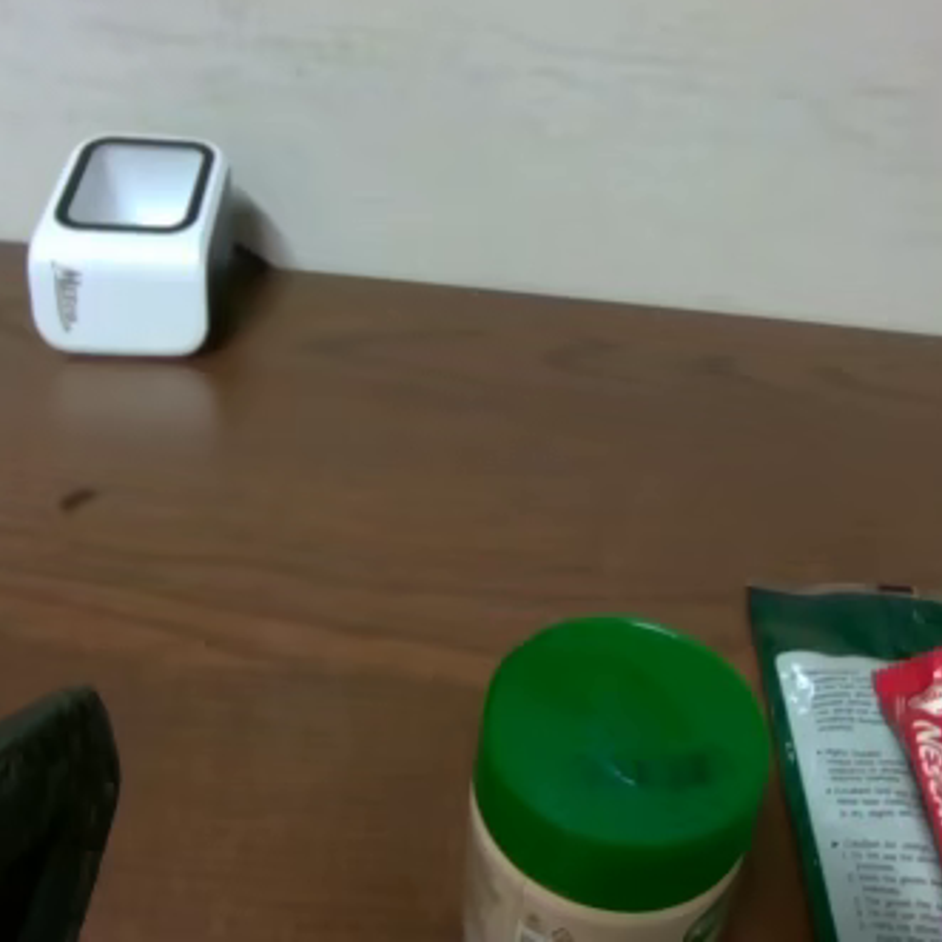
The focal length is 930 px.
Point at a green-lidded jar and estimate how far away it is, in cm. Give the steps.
Pixel: (621, 761)
Edges: (473, 774), (760, 792)
Apparent size = sqrt((760 - 473)^2 + (792 - 774)^2) = 288 px
Physical size: about 6.2 cm
Depth = focal length * physical size / apparent size = 930 * 6.2 / 288 = 20.0 cm
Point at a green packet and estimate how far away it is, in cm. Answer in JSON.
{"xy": [832, 633], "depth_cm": 35.4}
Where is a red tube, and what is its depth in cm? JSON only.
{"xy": [926, 687], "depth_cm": 30.3}
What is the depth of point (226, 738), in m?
0.293
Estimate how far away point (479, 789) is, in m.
0.205
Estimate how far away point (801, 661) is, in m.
0.338
